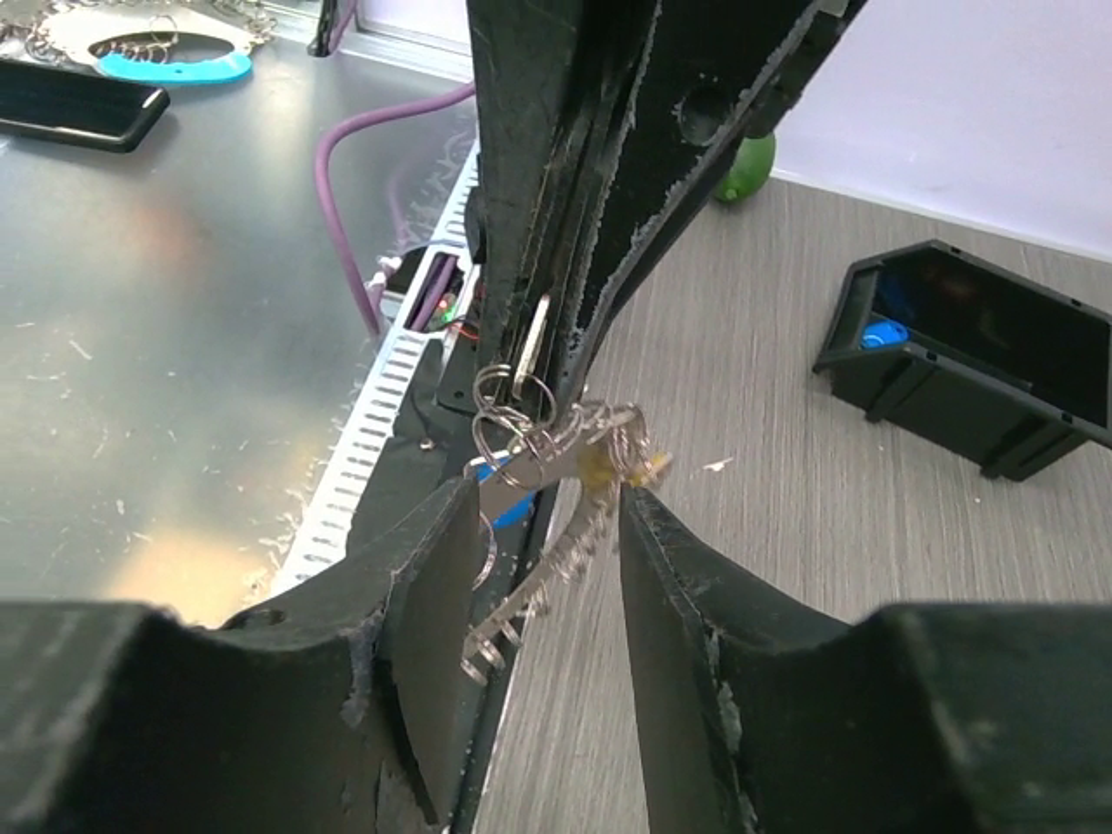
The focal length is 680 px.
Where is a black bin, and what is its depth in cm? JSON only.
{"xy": [947, 329], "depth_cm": 52.7}
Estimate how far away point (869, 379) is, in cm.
46.6
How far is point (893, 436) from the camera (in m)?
0.486
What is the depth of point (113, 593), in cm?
36.2
